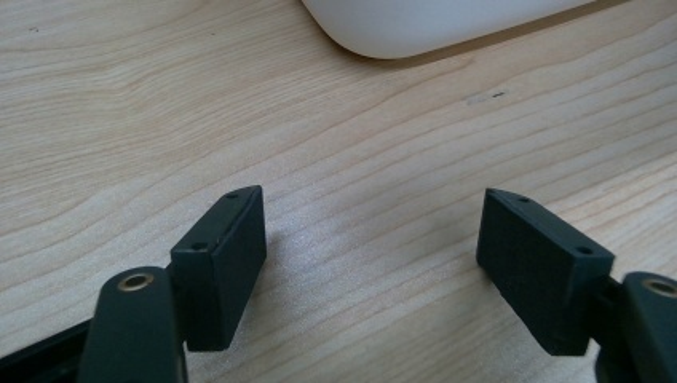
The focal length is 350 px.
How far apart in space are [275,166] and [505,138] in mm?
86

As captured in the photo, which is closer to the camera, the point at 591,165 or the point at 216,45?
the point at 591,165

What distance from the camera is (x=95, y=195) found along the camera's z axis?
116 millimetres

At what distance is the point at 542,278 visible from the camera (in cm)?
6.6

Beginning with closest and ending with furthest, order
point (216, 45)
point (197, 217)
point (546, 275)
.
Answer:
point (546, 275) < point (197, 217) < point (216, 45)

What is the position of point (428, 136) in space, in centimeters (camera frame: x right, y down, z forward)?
(3.4, -2.1, 13.0)

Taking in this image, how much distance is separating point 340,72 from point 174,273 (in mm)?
108

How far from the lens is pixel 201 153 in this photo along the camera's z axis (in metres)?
0.125

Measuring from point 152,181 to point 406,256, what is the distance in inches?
3.50

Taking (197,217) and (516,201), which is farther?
(197,217)

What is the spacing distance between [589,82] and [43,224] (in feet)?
0.691

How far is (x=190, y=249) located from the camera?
0.216 ft

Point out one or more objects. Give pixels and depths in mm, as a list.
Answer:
- bare wooden table (336, 136): 129 mm

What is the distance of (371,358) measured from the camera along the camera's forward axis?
0.305 ft

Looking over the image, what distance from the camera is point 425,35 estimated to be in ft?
0.436

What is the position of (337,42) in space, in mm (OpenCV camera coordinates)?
(0, -60, 139)

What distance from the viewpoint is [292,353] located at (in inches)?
3.69

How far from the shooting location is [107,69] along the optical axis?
144 millimetres
